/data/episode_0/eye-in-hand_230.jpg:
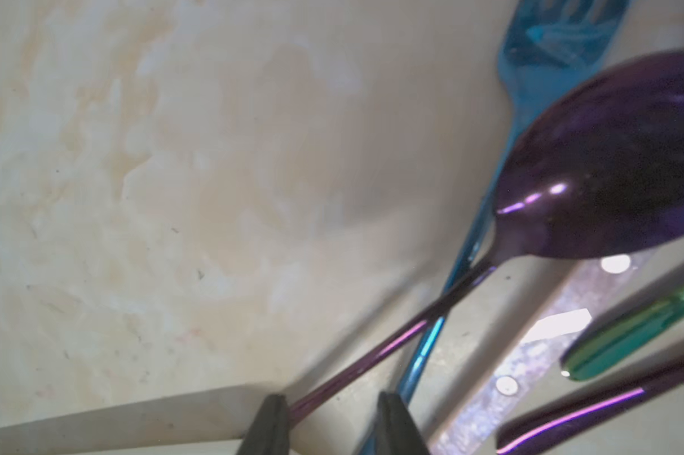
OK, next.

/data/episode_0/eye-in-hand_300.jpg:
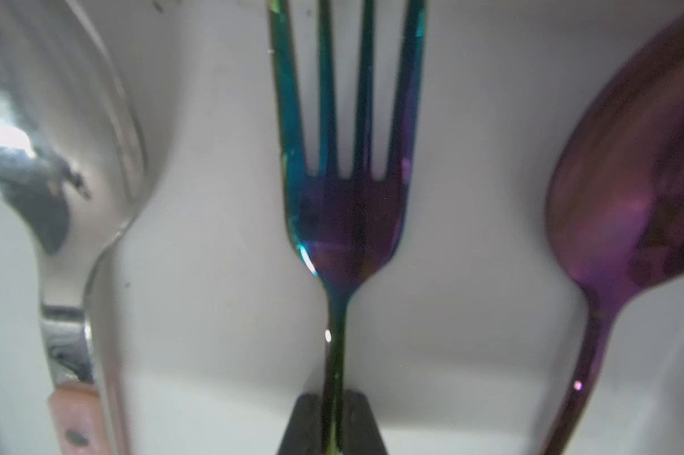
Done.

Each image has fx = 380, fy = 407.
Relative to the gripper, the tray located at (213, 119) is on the left.
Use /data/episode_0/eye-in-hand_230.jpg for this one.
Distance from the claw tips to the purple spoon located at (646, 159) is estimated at 80 millimeters.
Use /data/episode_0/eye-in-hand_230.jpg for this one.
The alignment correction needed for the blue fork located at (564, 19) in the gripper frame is 50 millimeters to the right and 78 millimeters up.
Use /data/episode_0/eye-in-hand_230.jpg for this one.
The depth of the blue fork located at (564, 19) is 93 millimeters.
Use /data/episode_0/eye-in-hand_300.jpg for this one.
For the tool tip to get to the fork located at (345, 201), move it 4 millimeters to the left, 53 millimeters up and 3 millimeters back.
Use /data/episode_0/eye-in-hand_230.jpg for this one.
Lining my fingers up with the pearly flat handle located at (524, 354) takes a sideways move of 52 millimeters to the right.
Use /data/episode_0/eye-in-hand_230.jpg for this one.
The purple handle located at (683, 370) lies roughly 91 millimeters from the fingertips.
